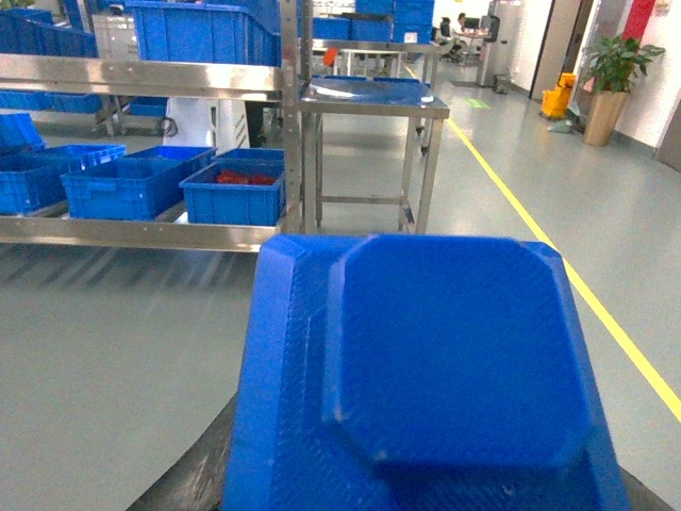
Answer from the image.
### Check which of the spot at pixel (225, 79) and the spot at pixel (305, 152) is farther from the camera.
the spot at pixel (305, 152)

### From the camera, how far is the spot at pixel (253, 65)? Round it.
141 cm

### For the spot at pixel (243, 196) and the spot at pixel (162, 56), whose distance to the camera is larger?
the spot at pixel (243, 196)

### Is the spot at pixel (308, 129) nearer the camera than the spot at pixel (460, 258) is?
no

### Say how far the spot at pixel (460, 258) is from the spot at pixel (308, 129). Round it.
165 cm

